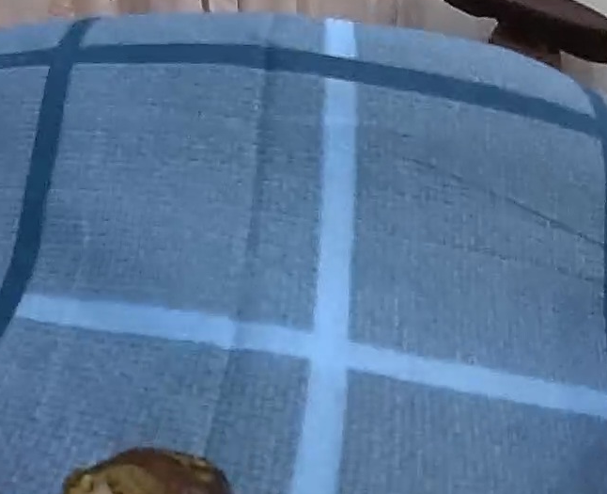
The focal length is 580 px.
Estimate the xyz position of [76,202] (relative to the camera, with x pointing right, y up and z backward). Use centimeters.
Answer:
(-7.6, 1.7, -18.6)

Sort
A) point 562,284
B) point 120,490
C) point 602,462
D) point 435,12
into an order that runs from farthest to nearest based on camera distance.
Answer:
point 435,12
point 562,284
point 602,462
point 120,490

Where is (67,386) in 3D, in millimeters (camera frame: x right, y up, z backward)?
(-64, -37, -145)

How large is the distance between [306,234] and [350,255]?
15 mm

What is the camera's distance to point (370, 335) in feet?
0.55

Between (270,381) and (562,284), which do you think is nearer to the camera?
(270,381)

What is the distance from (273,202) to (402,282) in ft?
0.16

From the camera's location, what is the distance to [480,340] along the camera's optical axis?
0.17 m

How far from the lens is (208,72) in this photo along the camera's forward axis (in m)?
0.20

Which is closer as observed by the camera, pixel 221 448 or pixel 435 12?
pixel 221 448

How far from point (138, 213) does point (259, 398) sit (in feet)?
0.25

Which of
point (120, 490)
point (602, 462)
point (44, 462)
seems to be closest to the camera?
point (120, 490)

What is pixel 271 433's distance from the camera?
5.47 inches

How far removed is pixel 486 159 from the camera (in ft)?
0.63

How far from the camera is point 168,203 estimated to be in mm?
186

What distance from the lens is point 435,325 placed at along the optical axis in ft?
0.57

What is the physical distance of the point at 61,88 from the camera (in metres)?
0.20

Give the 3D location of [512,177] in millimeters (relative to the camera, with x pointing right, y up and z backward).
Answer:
(74, 27, -192)

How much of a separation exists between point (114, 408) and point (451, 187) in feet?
0.42

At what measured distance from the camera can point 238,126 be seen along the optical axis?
19.5 cm

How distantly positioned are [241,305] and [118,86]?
9.5 centimetres

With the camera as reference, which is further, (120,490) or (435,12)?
(435,12)

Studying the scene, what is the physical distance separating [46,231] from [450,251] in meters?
0.13
